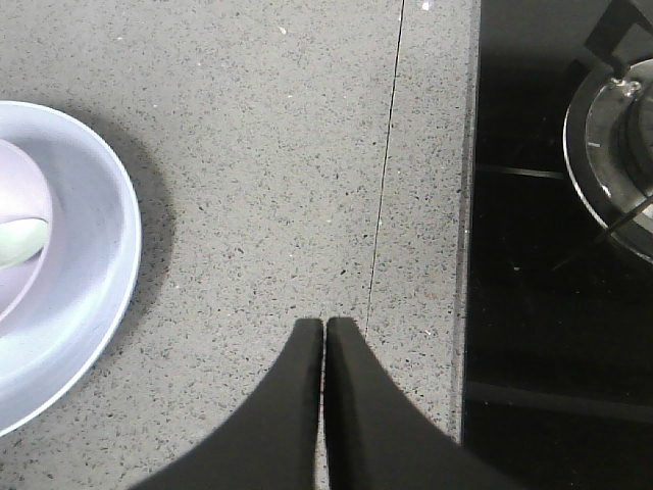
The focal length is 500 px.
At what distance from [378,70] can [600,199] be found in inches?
7.09

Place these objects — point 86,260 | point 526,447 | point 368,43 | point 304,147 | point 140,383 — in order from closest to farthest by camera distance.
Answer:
point 526,447
point 140,383
point 86,260
point 304,147
point 368,43

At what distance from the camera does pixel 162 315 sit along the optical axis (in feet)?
1.053

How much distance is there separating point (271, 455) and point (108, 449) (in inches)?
10.86

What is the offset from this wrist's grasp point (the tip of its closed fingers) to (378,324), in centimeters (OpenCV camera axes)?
(3.1, 2.9, 19.3)

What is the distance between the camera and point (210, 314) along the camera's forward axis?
32.0 cm

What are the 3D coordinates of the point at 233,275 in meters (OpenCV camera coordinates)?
(-0.062, 0.030, 0.329)

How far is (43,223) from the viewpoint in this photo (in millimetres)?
324

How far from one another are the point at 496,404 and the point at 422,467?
0.840ft

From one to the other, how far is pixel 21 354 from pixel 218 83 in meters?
0.227

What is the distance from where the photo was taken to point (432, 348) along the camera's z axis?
30.7 centimetres

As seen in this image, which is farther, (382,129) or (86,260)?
(382,129)

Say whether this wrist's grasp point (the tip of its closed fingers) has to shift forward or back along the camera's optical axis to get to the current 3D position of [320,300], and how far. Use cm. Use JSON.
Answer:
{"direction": "forward", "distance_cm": 20.0}

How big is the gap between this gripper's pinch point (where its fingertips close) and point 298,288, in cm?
20.5

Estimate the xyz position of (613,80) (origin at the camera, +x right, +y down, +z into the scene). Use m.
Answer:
(0.200, -0.104, 0.354)

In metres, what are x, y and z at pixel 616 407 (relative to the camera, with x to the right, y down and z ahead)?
(0.165, 0.102, 0.289)

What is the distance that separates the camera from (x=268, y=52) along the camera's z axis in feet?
1.292

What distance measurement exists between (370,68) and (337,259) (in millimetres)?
155

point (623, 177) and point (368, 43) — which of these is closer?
point (623, 177)

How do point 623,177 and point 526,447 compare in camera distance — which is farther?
point 623,177

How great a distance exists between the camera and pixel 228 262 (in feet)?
1.090

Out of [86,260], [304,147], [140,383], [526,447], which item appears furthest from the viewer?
[304,147]

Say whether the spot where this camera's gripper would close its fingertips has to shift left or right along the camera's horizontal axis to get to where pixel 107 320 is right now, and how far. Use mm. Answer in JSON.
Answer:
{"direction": "left", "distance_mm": 130}

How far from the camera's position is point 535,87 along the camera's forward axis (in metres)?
0.370

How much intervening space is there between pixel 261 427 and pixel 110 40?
41.0cm

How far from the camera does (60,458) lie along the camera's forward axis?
0.292m

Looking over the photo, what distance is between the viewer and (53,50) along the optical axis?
0.402 meters
